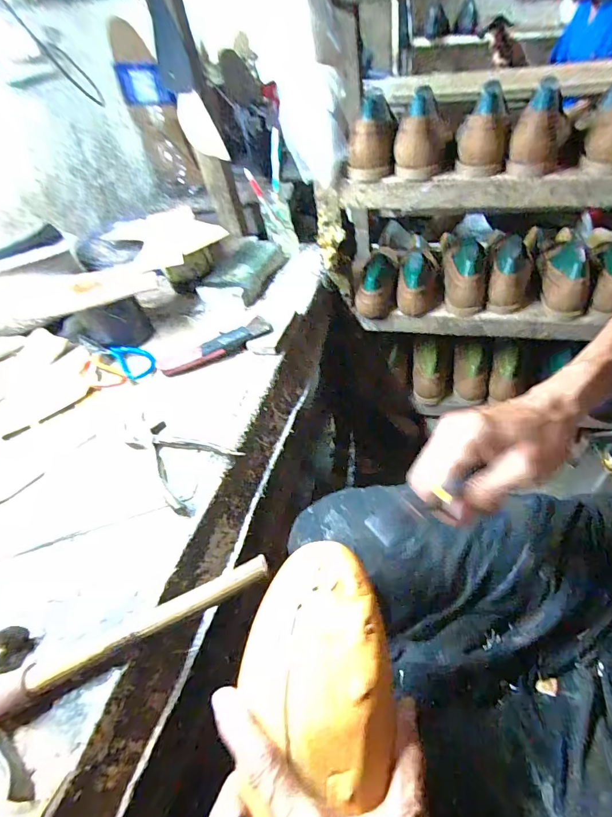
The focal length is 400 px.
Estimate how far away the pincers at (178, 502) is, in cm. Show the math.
Edges: (125, 424), (243, 456)
Physical size ≈ 15.1 cm
Apparent size = √((243 − 125)² + (456 − 424)²) = 122 px
Depth = focal length × physical size ÷ apparent size = 400 × 15.1 ÷ 122 = 49.5 cm
